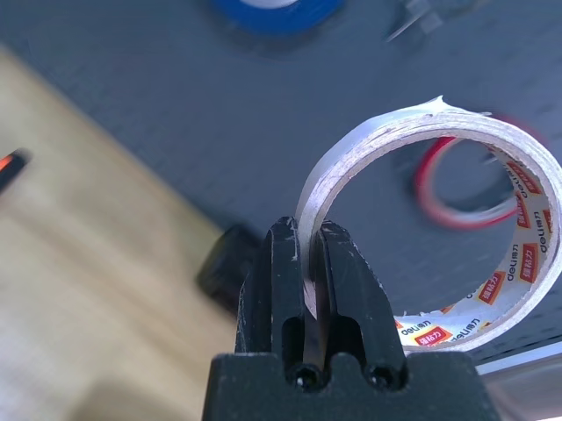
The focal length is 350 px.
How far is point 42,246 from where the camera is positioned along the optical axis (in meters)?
0.229

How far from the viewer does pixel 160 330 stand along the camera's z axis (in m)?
0.253

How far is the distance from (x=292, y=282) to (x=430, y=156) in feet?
0.709

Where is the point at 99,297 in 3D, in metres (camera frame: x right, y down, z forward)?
(-0.122, 0.060, 0.236)

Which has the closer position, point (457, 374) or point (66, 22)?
point (457, 374)

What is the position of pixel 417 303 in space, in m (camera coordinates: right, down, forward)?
(0.144, 0.096, 0.354)

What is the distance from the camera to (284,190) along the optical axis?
314 mm

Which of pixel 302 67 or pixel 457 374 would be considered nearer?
pixel 457 374

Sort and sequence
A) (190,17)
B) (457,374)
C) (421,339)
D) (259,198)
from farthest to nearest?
(259,198)
(190,17)
(421,339)
(457,374)

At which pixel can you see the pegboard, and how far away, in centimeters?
(176,115), 29.6 centimeters

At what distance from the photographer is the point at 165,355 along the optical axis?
0.806 feet

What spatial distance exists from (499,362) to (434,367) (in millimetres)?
407

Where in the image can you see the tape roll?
(426, 190)

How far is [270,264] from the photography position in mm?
93

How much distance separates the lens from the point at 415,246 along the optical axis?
31.9 cm

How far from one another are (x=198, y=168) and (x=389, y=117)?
0.238 m

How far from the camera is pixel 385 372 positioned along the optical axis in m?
0.065

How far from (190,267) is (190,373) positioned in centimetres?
8.6

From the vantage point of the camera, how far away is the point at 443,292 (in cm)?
34.0
